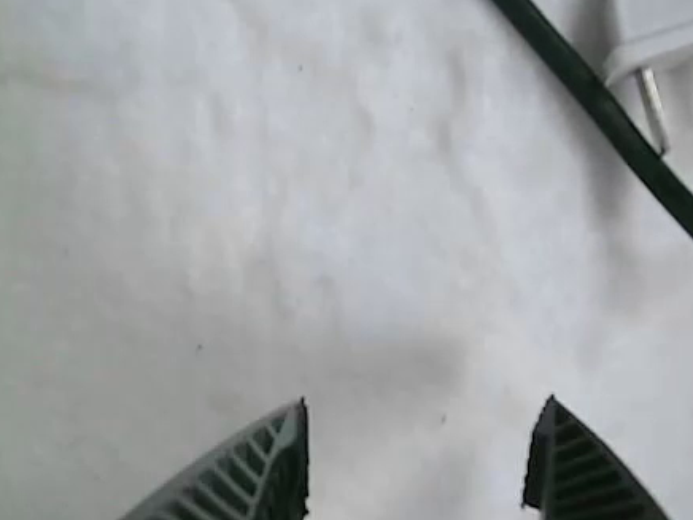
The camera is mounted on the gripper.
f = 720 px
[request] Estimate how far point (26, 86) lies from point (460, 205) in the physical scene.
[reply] 9.3 centimeters
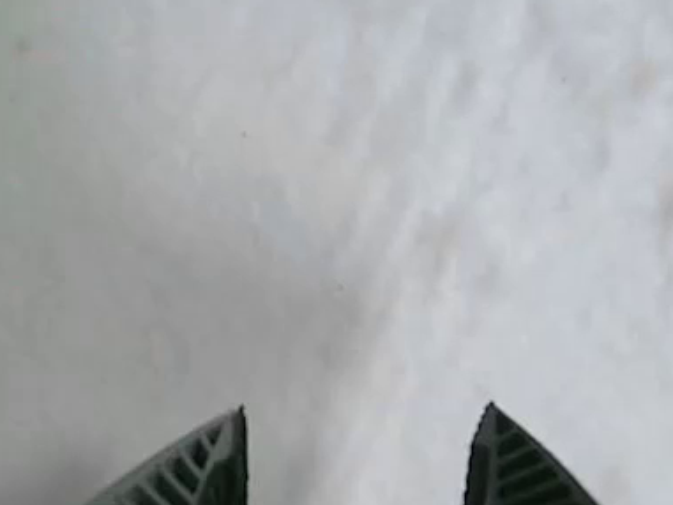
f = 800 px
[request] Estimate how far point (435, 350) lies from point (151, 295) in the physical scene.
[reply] 5.8 centimeters
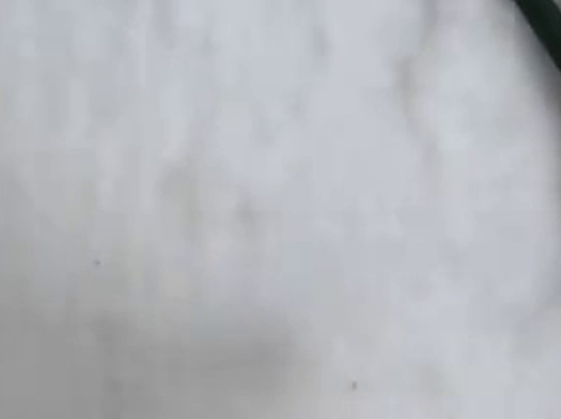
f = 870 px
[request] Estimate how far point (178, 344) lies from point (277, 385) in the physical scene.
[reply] 1.9 centimeters
